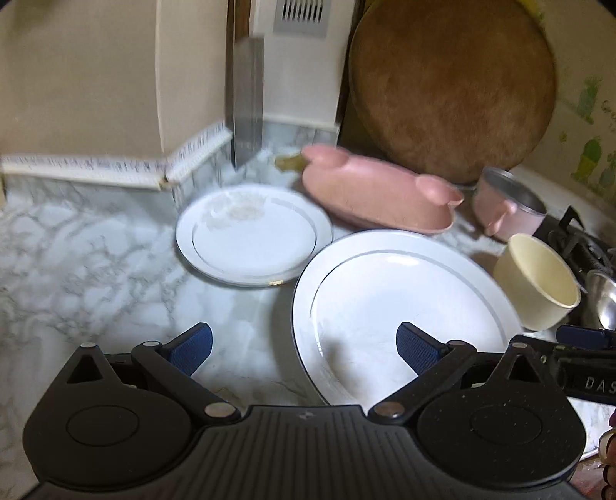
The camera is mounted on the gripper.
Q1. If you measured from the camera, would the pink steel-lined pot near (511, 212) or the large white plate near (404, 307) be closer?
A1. large white plate

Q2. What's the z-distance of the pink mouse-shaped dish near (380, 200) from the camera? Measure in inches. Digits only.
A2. 15.2

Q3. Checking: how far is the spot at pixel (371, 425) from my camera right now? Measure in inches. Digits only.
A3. 2.1

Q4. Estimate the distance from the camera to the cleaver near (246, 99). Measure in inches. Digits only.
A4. 14.4

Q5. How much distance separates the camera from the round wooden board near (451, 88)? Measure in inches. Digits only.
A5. 14.0

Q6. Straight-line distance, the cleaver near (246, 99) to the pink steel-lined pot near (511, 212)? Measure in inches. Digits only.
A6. 15.4

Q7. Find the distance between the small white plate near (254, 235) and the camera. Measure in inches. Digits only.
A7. 11.9

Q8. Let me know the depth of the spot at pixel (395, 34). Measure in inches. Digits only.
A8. 12.2

